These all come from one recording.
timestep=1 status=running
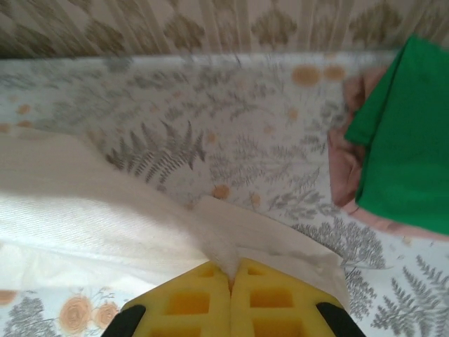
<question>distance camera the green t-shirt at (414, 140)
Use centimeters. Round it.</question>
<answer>Roughly 29 cm</answer>
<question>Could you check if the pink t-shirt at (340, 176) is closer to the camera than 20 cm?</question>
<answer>No</answer>
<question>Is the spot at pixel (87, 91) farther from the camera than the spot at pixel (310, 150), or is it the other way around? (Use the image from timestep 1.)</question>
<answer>The spot at pixel (87, 91)</answer>
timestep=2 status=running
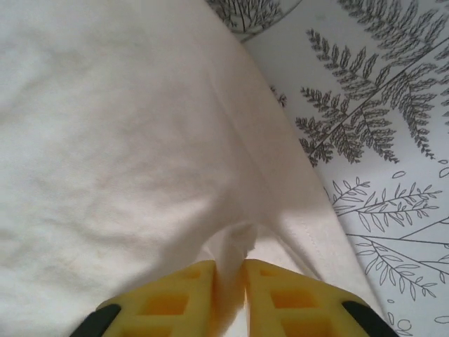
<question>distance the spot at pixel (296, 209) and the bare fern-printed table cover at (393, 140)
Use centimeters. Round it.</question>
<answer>Roughly 5 cm</answer>
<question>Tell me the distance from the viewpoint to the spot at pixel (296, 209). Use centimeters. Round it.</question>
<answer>Roughly 11 cm</answer>
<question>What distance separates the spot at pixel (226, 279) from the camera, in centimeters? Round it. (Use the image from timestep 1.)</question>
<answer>Roughly 8 cm</answer>
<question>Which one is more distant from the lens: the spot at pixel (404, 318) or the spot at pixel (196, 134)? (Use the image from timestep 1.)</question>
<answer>The spot at pixel (196, 134)</answer>
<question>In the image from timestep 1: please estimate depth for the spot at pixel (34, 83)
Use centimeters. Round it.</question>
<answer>Roughly 48 cm</answer>
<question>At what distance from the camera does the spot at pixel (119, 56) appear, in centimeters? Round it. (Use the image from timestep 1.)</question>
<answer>Roughly 47 cm</answer>
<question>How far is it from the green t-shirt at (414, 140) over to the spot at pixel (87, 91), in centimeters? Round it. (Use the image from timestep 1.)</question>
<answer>Roughly 47 cm</answer>
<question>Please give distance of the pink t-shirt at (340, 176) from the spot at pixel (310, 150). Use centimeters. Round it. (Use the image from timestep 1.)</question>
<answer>Roughly 5 cm</answer>
